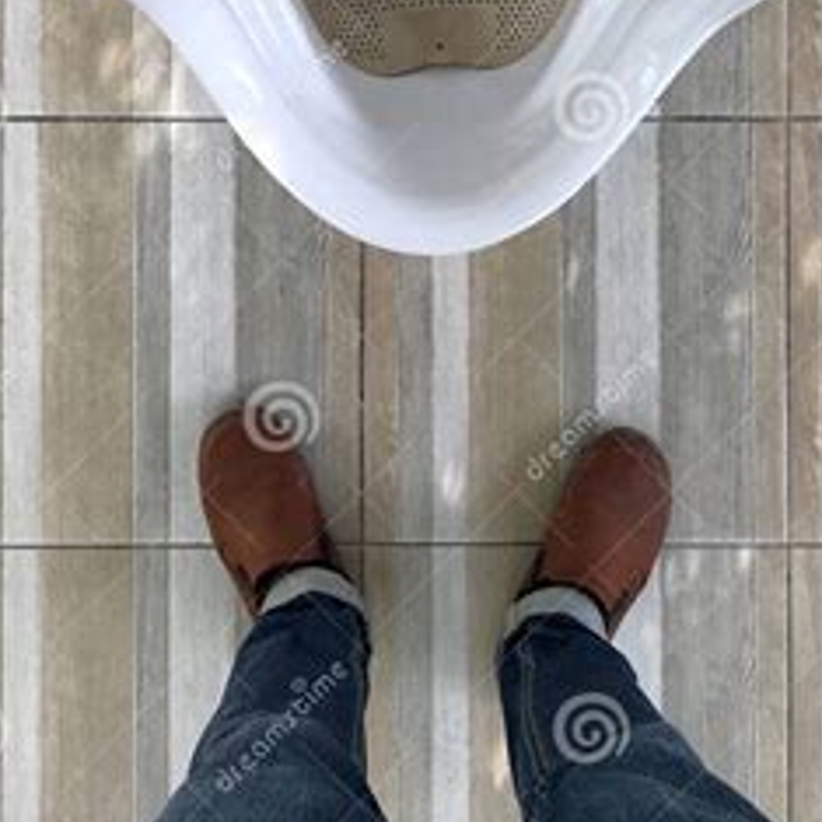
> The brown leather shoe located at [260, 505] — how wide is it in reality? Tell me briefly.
Something like 0.09 metres.
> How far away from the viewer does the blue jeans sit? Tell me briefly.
1.66 metres, roughly.
